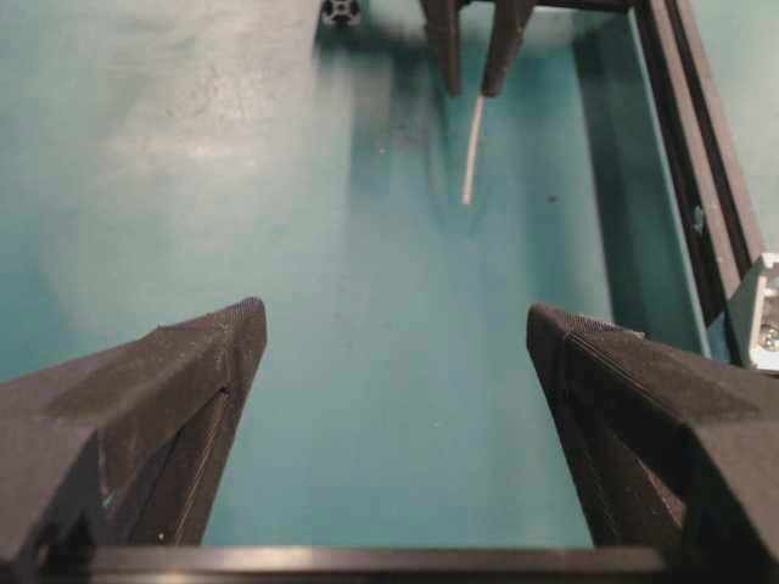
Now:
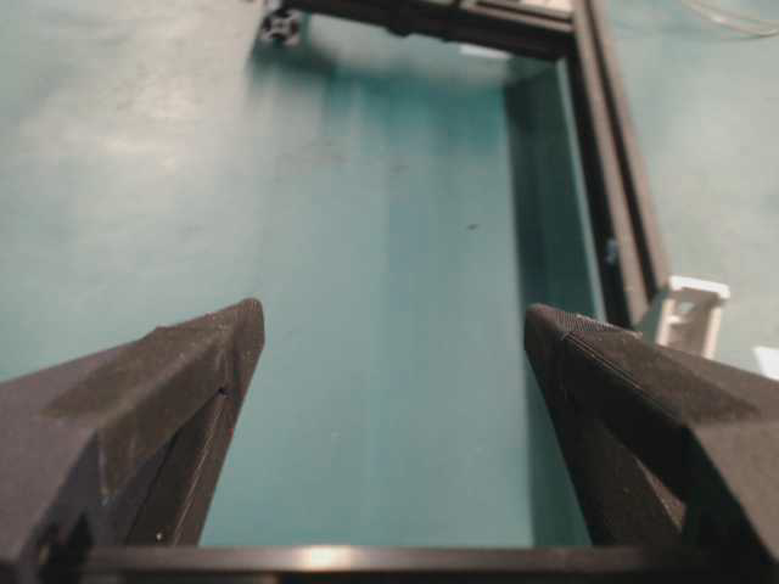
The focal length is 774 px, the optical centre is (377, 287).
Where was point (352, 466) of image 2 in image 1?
[452, 455]
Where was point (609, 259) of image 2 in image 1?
[697, 228]
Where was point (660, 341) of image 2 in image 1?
[753, 316]
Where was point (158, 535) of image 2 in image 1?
on the gripper
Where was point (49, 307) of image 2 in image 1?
[154, 321]
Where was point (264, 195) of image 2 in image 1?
[343, 188]
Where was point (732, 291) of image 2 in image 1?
out of view
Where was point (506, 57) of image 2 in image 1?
[573, 11]
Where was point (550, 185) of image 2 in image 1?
[629, 146]
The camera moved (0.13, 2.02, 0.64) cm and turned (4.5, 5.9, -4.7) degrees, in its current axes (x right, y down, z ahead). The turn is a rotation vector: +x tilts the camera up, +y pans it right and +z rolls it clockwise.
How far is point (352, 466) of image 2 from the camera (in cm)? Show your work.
Match in image 1: (452, 455)
Lens distortion: small
With the camera's turn undone = (452, 455) rotated by (-4.5, -5.9, 4.7) degrees = (356, 522)
Shift in y = 522 - 466 = 56 px
Pixels from centre = 522 - 287 = 235 px
Depth = (focal length * move down - pixels from centre * move ahead) / shift = (774 * 2.02 - 235 * 0.64) / 56 = (1563.48 - 150.4) / 56 = 1413.08 / 56 = 25.2 cm
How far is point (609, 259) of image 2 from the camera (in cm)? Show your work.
Match in image 1: (697, 228)
Lens distortion: small
With the camera's turn undone = (697, 228) rotated by (-4.5, -5.9, 4.7) degrees = (608, 312)
Shift in y = 312 - 259 = 53 px
Pixels from centre = 312 - 287 = 25 px
Depth = (focal length * move down - pixels from centre * move ahead) / shift = (774 * 2.02 - 25 * 0.64) / 53 = (1563.48 - 16) / 53 = 1547.48 / 53 = 29.2 cm
